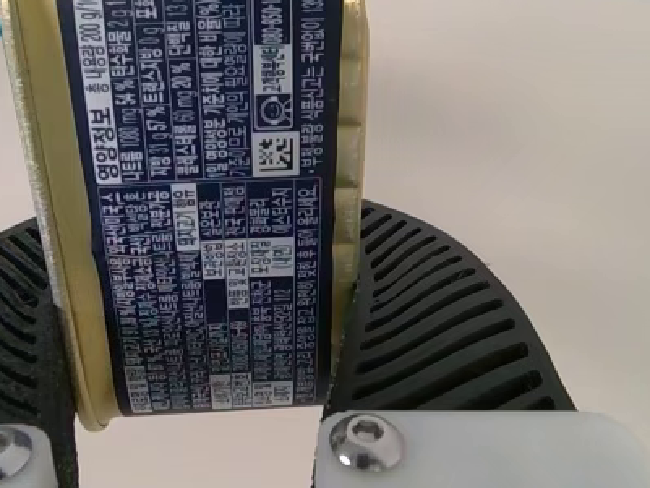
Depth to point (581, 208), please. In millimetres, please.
Estimated at 315 millimetres.
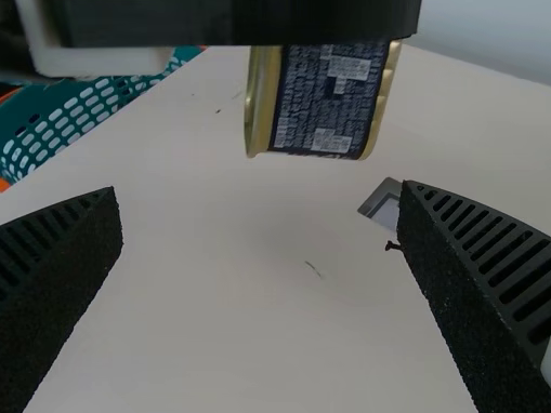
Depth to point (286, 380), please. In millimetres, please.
Estimated at 318 millimetres.
